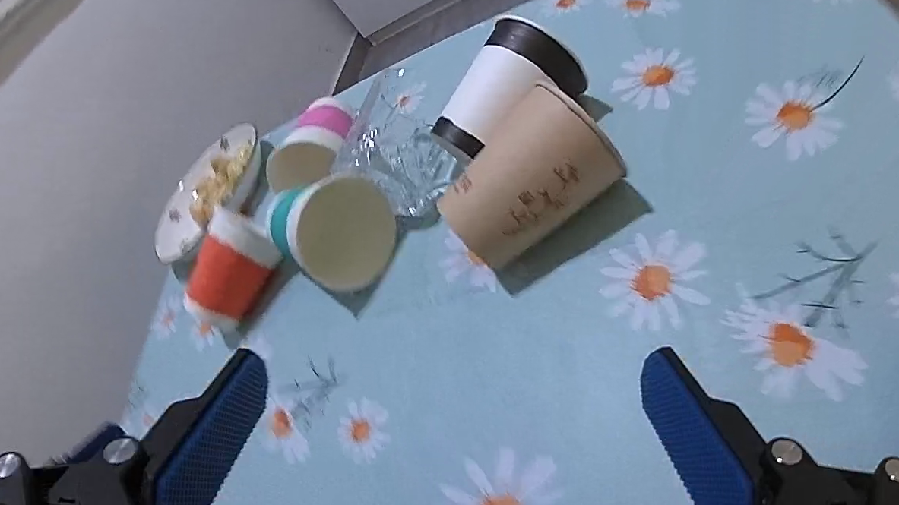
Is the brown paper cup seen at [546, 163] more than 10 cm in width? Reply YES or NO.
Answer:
NO
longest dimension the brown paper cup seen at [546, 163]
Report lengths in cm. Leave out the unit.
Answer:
8.9
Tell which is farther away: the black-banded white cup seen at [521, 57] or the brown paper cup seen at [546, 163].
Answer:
black-banded white cup
